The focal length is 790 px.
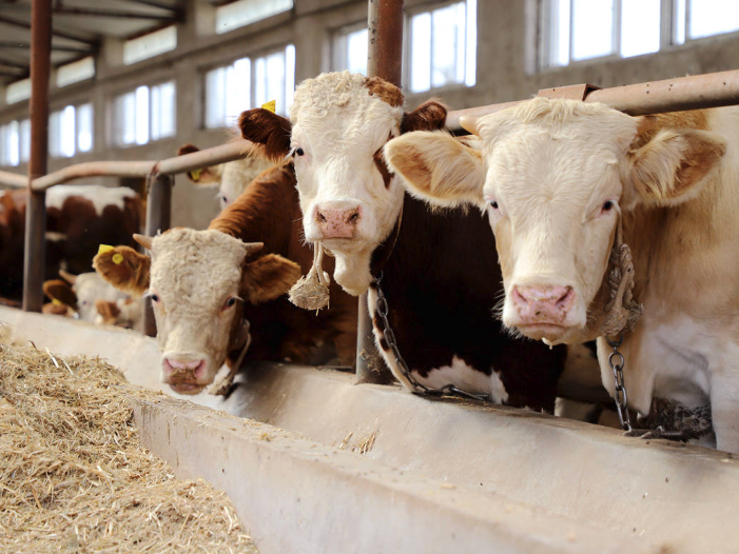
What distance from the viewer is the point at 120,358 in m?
4.76

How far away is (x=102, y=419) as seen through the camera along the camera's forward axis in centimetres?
269

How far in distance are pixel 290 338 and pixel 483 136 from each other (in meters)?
2.18

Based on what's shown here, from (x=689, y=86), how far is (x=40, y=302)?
555 cm

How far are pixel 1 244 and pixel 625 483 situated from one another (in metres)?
7.85

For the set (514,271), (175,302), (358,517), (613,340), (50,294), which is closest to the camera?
(358,517)

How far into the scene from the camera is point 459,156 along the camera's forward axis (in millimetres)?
2367

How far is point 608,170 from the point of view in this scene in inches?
83.0

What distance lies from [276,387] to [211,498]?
59.2 inches

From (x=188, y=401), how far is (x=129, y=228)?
5.83m

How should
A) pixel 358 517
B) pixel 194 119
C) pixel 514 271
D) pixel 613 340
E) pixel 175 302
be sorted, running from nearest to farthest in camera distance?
pixel 358 517 < pixel 514 271 < pixel 613 340 < pixel 175 302 < pixel 194 119

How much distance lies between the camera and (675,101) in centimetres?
223

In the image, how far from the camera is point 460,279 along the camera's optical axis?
120 inches

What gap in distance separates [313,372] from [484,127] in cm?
160

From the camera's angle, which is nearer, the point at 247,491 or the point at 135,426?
the point at 247,491

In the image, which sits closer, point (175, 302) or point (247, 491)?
point (247, 491)

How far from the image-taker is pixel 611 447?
6.85 ft

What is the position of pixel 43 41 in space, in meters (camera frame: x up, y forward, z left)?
(1.93, 6.49, 2.66)

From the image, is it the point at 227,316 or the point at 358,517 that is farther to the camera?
the point at 227,316

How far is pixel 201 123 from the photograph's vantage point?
51.8 ft

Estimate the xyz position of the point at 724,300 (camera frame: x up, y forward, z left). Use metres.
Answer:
(-0.07, 2.21, -0.99)

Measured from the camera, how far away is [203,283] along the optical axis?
3.71 meters

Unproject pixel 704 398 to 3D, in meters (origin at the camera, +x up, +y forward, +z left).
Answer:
(-0.36, 2.36, -1.00)
